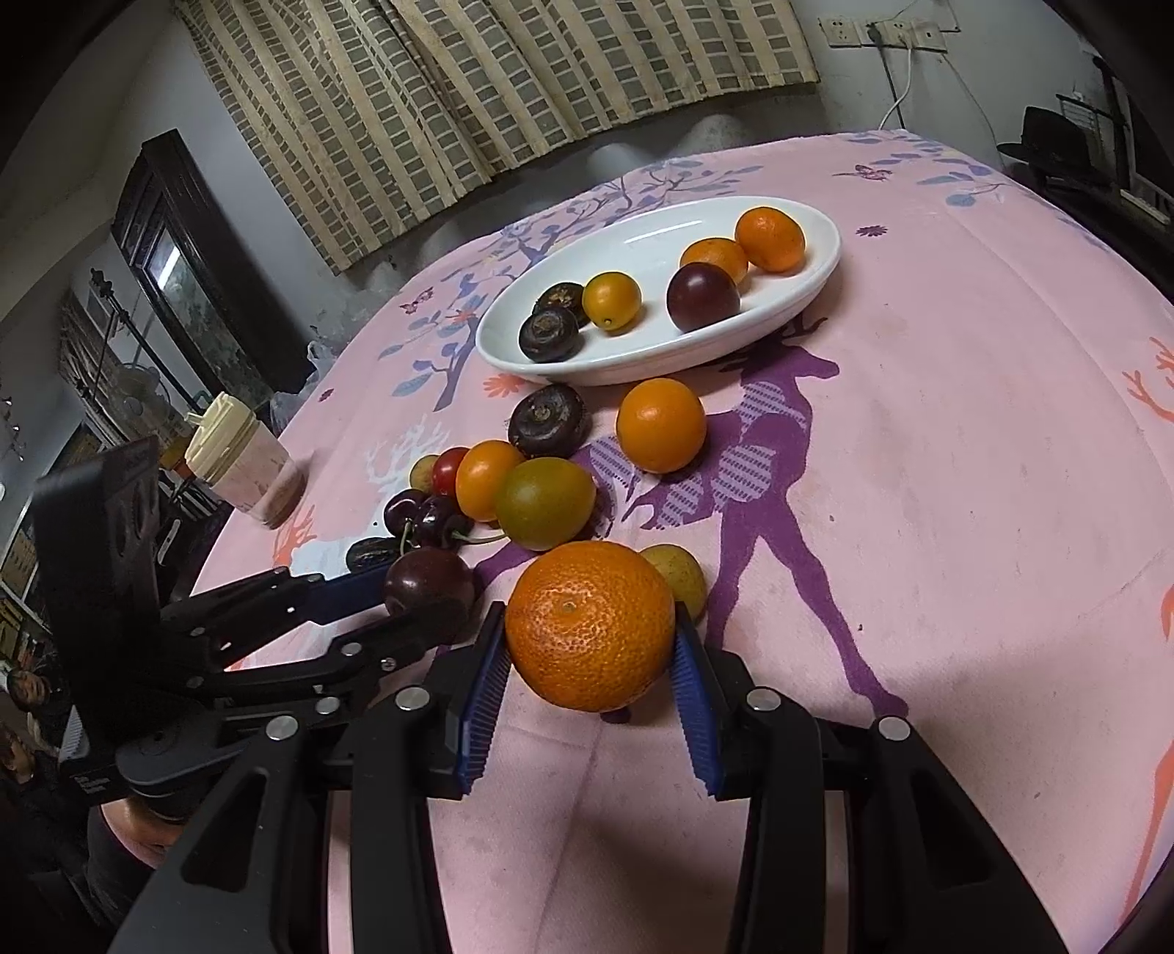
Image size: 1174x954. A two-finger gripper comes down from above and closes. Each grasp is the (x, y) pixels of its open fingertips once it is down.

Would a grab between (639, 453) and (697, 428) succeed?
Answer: No

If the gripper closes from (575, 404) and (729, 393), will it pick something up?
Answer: No

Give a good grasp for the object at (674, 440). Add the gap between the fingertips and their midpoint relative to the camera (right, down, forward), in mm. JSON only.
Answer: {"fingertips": [[604, 467], [732, 415]], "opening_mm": 59, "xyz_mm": [33, -25, 185]}

